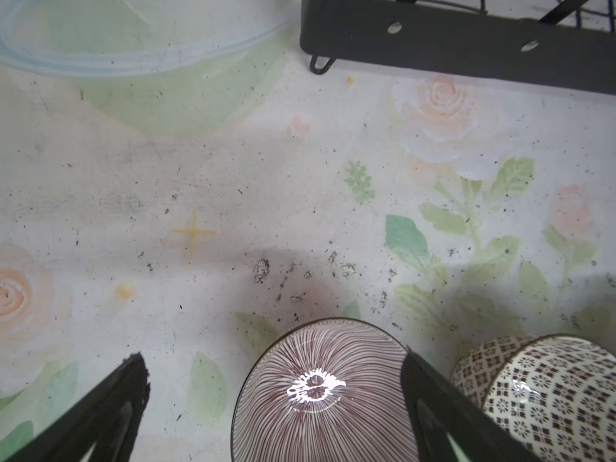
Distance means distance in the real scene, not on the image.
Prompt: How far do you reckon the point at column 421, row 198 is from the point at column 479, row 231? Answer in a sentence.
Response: The point at column 421, row 198 and the point at column 479, row 231 sit about 5.8 cm from each other.

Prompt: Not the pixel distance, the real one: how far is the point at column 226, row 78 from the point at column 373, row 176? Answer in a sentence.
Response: The estimated distance from the point at column 373, row 176 to the point at column 226, row 78 is 14.4 cm.

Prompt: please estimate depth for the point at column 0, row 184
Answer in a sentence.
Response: The point at column 0, row 184 is at a depth of 16.2 cm.

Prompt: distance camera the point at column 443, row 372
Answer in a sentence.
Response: The z-distance from the camera to the point at column 443, row 372 is 23.0 cm.

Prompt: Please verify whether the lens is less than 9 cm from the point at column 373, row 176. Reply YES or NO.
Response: NO.

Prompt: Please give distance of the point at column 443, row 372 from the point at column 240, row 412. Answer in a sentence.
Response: Measured in 3D, the distance from the point at column 443, row 372 to the point at column 240, row 412 is 17.2 cm.

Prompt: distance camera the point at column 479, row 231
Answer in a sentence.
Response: The photo places the point at column 479, row 231 at a depth of 24.5 cm.

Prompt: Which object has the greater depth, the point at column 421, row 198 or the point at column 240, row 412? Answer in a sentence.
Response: Between the point at column 421, row 198 and the point at column 240, row 412, the more distant from the lens is the point at column 421, row 198.

